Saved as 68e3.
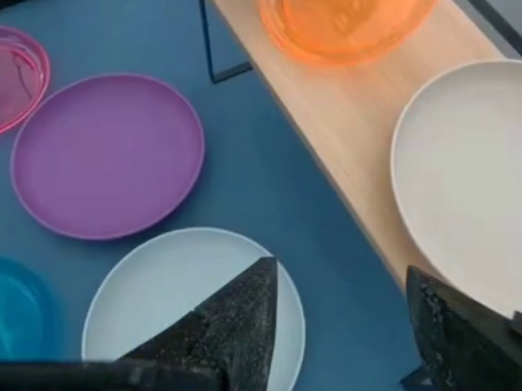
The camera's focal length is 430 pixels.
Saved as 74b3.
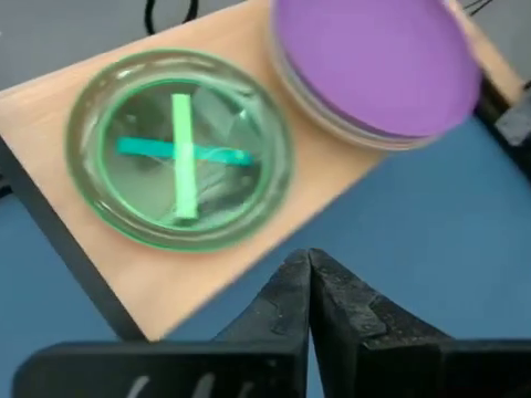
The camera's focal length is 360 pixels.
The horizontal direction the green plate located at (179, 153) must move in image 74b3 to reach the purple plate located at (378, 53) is right.
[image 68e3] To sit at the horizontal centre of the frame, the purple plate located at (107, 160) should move right.
